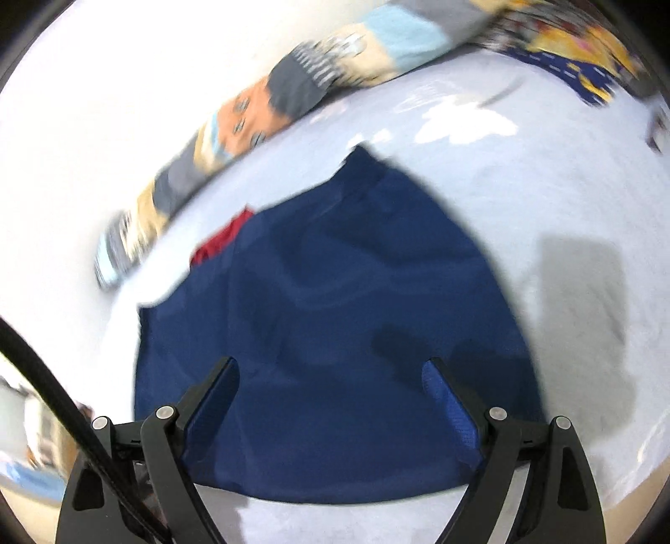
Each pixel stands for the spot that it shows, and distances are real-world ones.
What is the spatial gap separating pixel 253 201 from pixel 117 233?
29.87 inches

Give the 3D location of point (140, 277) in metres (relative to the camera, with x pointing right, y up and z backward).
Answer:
(-0.657, 0.035, -0.707)

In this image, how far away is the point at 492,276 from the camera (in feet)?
0.535

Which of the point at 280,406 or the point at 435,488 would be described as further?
the point at 280,406

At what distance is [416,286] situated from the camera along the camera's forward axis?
18.9 centimetres

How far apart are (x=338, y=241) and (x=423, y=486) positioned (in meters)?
0.217

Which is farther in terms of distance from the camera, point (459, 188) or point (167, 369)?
point (167, 369)

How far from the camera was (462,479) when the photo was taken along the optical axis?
117 mm

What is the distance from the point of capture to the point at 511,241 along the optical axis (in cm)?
18.0

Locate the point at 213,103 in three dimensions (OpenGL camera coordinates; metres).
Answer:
(-0.510, 0.800, -0.808)

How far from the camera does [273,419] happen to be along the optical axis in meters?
0.190

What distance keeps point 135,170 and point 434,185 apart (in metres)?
1.437

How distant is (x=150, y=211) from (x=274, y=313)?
73.7 centimetres

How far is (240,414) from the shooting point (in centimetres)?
20.3

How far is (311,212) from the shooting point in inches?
10.68

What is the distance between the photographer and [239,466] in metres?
0.185

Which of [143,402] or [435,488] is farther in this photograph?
[143,402]

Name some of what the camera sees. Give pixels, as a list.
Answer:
- black cable (55, 398)
